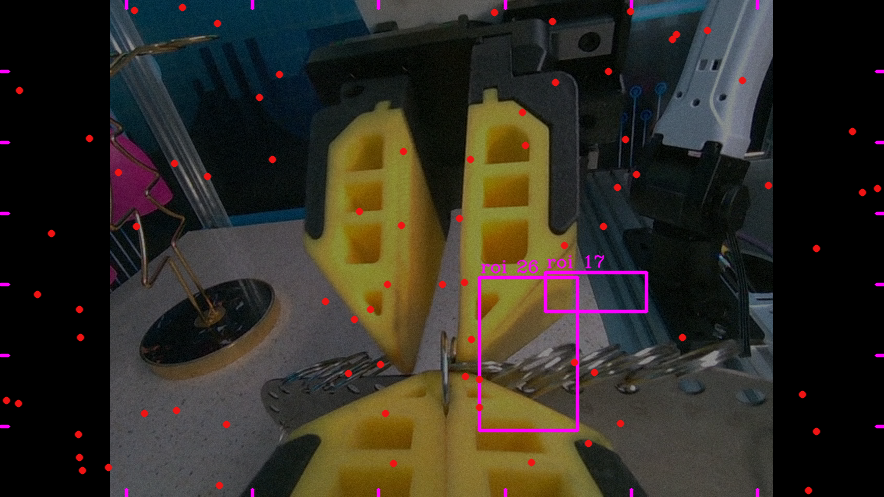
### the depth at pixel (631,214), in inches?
21.9

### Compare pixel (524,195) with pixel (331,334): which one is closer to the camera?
pixel (524,195)

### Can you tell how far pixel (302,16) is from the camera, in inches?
24.6

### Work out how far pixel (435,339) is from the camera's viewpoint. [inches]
16.4

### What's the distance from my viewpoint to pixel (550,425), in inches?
2.7

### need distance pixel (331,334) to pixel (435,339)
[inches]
4.8

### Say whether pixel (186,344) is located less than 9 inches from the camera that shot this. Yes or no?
no

